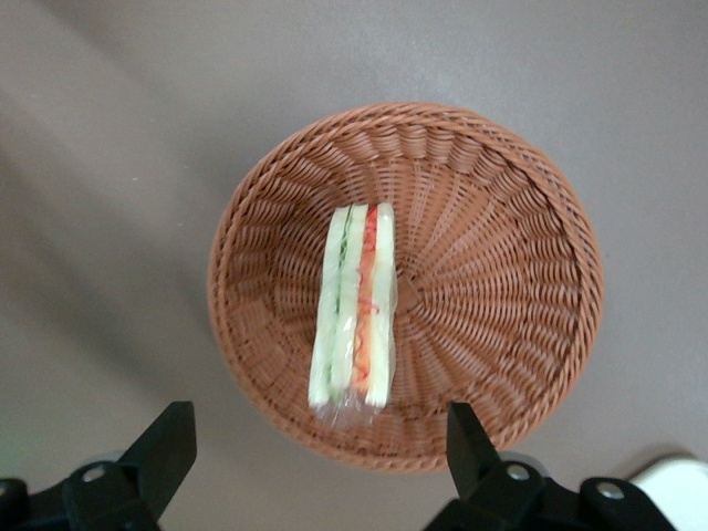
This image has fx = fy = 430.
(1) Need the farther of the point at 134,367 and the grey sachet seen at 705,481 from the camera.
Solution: I don't see a grey sachet.
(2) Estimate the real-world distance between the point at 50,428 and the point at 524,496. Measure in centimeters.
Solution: 51.3 cm
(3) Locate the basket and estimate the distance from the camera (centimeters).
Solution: 498,278, 34.8 cm
